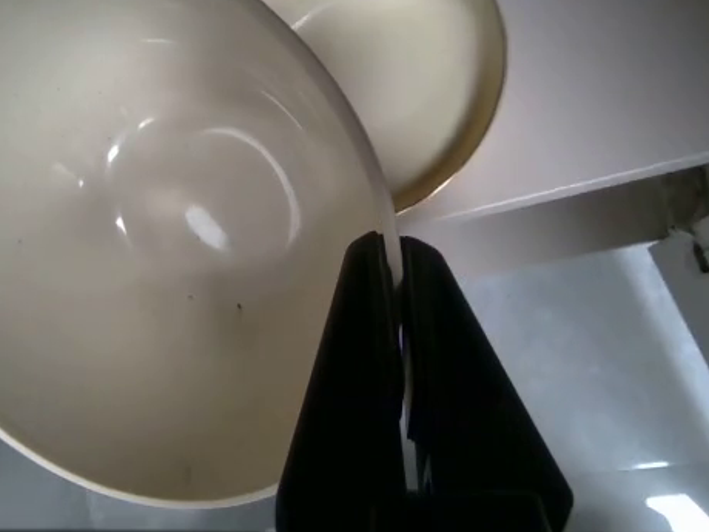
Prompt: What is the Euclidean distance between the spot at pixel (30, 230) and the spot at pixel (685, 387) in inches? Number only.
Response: 25.0

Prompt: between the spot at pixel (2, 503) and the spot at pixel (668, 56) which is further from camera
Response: spot at pixel (2, 503)

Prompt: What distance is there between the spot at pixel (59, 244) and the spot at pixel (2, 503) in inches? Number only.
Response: 26.3

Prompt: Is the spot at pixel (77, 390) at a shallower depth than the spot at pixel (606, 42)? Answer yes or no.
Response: Yes.

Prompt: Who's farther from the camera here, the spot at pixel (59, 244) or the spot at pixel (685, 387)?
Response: spot at pixel (685, 387)

